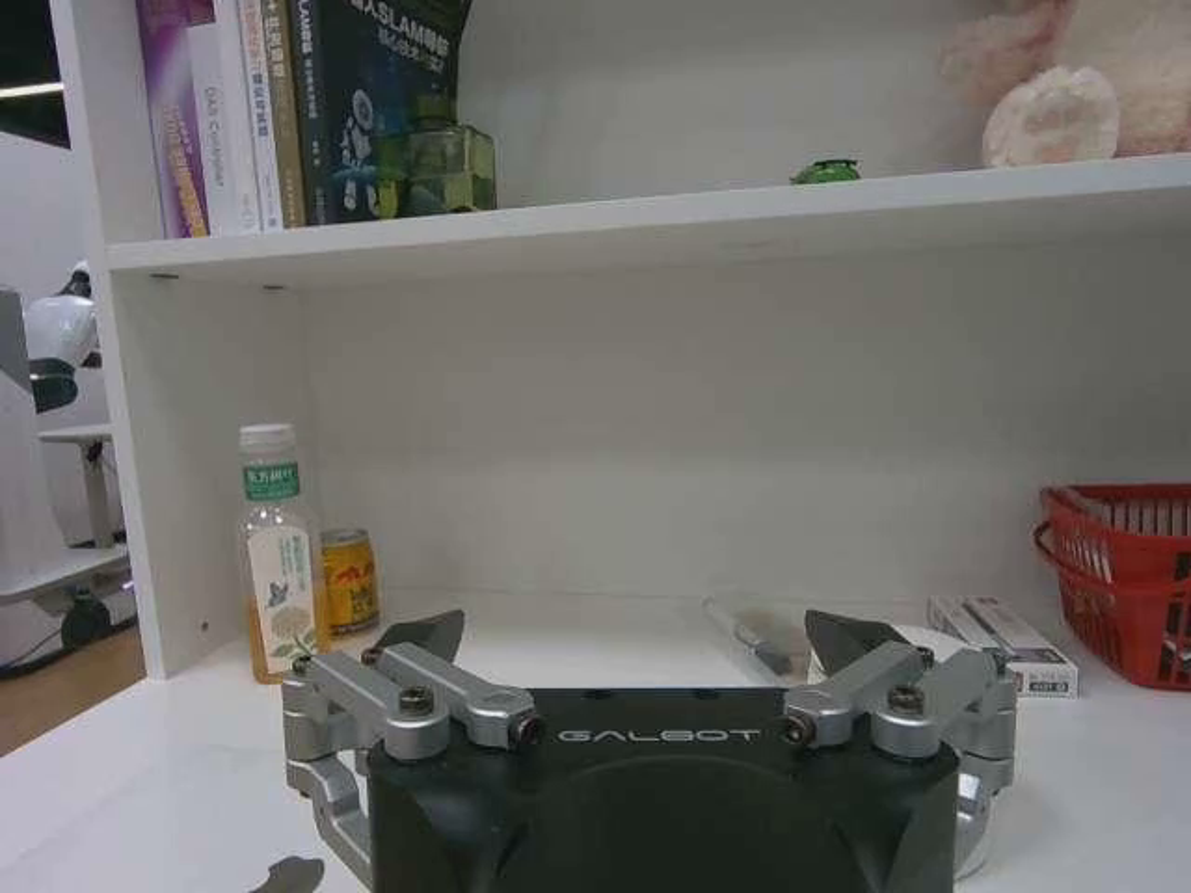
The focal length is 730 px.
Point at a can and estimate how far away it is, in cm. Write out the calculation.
Pixel: (350, 583)
Edge pixels: (345, 531), (353, 633)
Size in pixels = √((353 − 345)² + (633 − 531)²) = 102 px
True size ≈ 9.3 cm
Depth = focal length × true size ÷ size in pixels = 730 × 9.3 ÷ 102 = 66.6 cm
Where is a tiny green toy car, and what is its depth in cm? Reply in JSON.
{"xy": [825, 172], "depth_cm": 46.9}
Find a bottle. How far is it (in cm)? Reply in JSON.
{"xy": [278, 583], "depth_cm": 56.3}
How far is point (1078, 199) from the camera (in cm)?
42.1
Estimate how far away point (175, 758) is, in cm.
45.8
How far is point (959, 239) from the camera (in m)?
0.56
